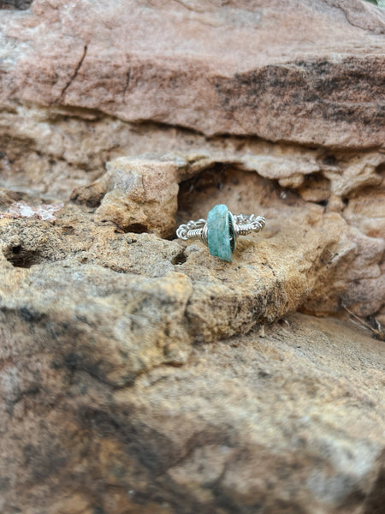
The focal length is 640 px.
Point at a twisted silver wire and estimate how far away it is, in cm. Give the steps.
Pixel: (238, 226)
Edges: (176, 232), (265, 222)
Apparent size = √((265 − 176)² + (232 − 222)²) = 90 px
True size ≈ 2.2 cm
Distance = focal length × true size / apparent size = 640 × 2.2 / 90 = 15.6 cm
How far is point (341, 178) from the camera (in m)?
0.174
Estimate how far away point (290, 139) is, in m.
0.175
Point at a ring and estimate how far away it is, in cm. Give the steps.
Pixel: (221, 230)
Edges: (177, 236), (264, 224)
Apparent size = √((264 − 177)² + (236 − 224)²) = 88 px
True size ≈ 2.0 cm
Distance = focal length × true size / apparent size = 640 × 2.0 / 88 = 14.5 cm
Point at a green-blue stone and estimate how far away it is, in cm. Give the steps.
Pixel: (221, 233)
Edges: (217, 206), (223, 259)
Apparent size = √((223 − 217)² + (259 − 206)²) = 53 px
True size ≈ 1.2 cm
Distance = focal length × true size / apparent size = 640 × 1.2 / 53 = 14.5 cm
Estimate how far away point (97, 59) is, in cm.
18.1
